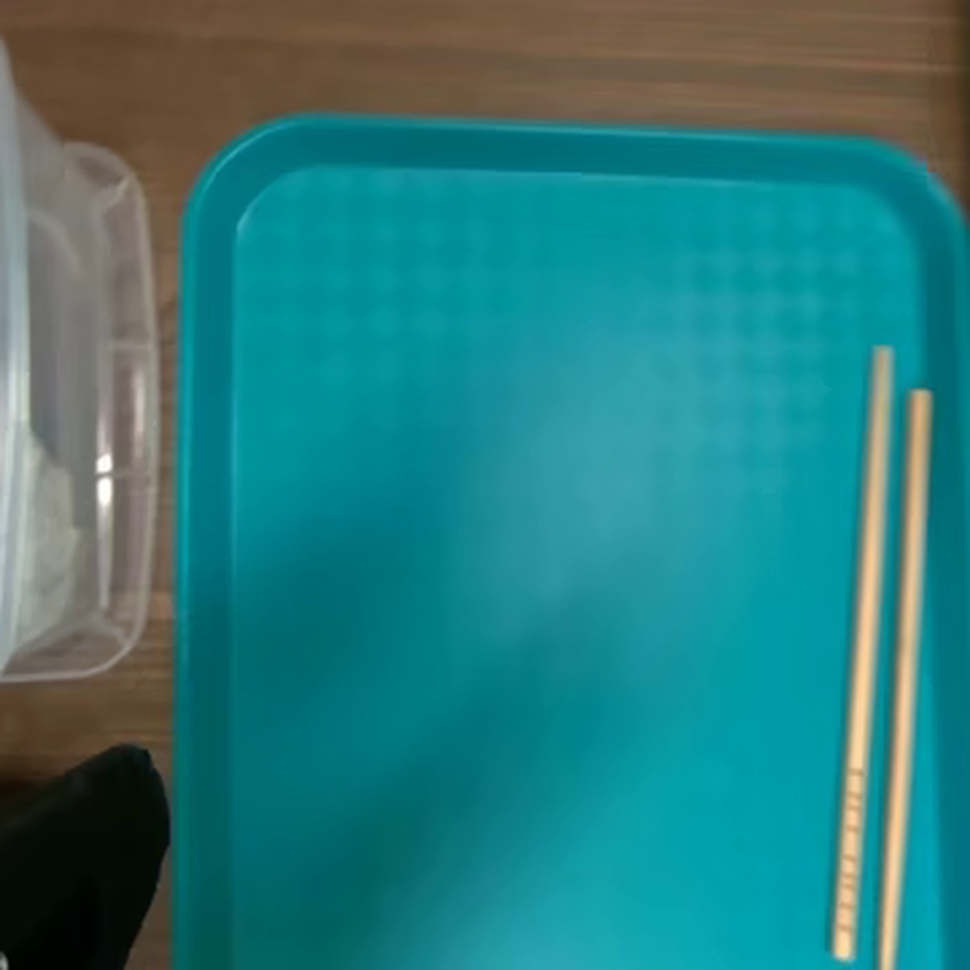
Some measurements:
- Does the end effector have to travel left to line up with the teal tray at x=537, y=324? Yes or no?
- yes
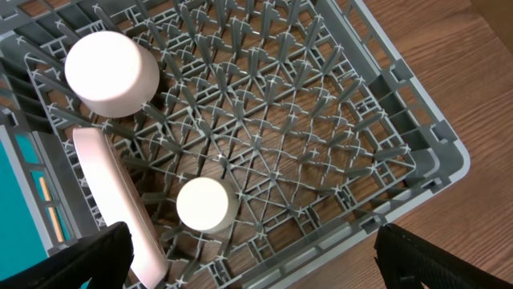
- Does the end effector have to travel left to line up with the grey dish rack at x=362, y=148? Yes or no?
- no
